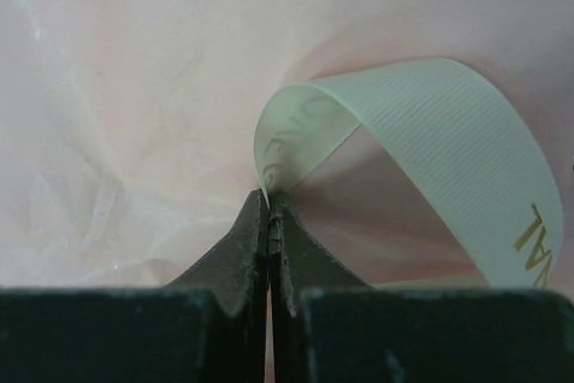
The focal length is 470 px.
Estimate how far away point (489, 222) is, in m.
0.11
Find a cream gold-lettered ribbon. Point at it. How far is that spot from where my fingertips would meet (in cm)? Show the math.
Where the fingertips would meet: at (268, 203), depth ≈ 14.9 cm
Cream gold-lettered ribbon: at (449, 128), depth ≈ 11.3 cm
Forward = object depth - fingertip depth = 11.3 - 14.9 = -3.6 cm
Right of the fingertips ≈ 4.4 cm
Down from the fingertips ≈ -2.2 cm
Distance = sqrt(forward^2 + right^2 + down^2) = sqrt((-3.6)^2 + 4.4^2 + (-2.2)^2) = 6.1 cm
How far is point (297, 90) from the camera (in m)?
0.13
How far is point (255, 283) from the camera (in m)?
0.08
